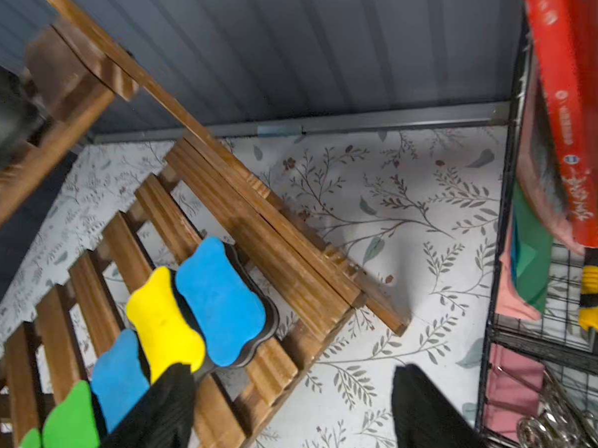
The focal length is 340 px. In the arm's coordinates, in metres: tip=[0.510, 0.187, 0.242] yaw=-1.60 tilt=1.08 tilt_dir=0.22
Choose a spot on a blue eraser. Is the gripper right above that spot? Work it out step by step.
Blue eraser: at (219, 300)
Spot straight below the gripper: (415, 406)
Error right in the image ≈ -0.078 m
Error up in the image ≈ 0.046 m
Image right, in the arm's axes = (cos(yaw), sin(yaw)) = (cos(-1.60), sin(-1.60)) = (-0.029, -1.000)
Image up, in the arm's axes = (-sin(yaw), cos(yaw)) = (1.000, -0.029)
Move = error right × image right + error up × image up = -0.078 × (-0.029, -1.000) + 0.046 × (1.000, -0.029) = (0.048, 0.077) m
Goal = tip + move = (0.510, 0.187) + (0.048, 0.077) = (0.558, 0.264) m
Length of the move = √(0.048² + 0.077²) = 0.091 m
Lined up (within 0.02 m)? 0.091 ≥ 0.02, so no
